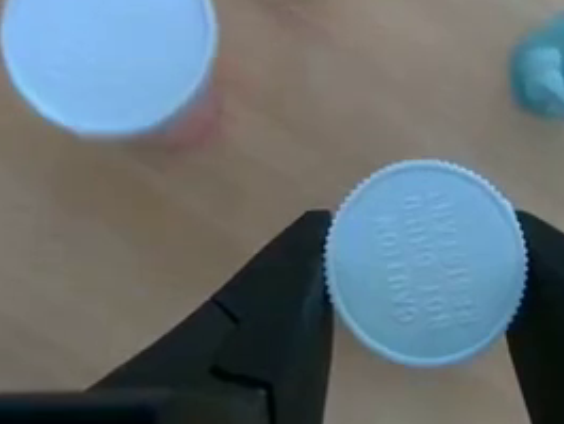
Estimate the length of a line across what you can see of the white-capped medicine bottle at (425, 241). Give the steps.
True size ≈ 2.4 cm
Edges: (425, 160), (425, 365)
Size in the image = 365 − 160 = 205 px
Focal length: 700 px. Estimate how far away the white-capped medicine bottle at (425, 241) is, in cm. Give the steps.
Depth = focal length × true size / size in the image = 700 × 2.4 / 205 = 8.2 cm
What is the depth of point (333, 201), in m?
0.151
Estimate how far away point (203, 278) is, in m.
0.145
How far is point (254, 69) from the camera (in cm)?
15.2
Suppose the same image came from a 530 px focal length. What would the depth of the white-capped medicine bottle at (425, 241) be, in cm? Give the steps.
Depth = focal length × true size / size in the image = 530 × 2.4 / 205 = 6.2 cm
